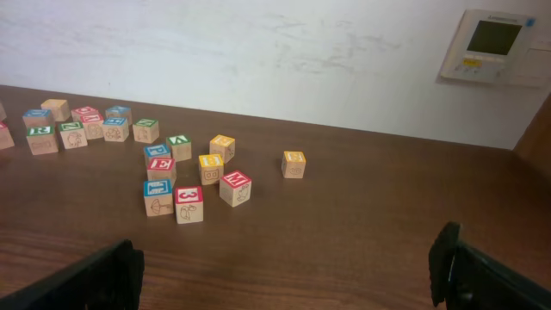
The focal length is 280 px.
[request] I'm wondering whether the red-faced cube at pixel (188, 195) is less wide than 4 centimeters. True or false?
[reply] True.
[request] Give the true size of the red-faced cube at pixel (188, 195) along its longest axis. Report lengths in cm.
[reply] I'd say 4.1 centimeters.
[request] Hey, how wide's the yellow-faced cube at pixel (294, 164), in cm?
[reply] I'd estimate 3.5 centimeters.
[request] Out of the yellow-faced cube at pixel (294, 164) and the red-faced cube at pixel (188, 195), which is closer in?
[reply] That's the red-faced cube.
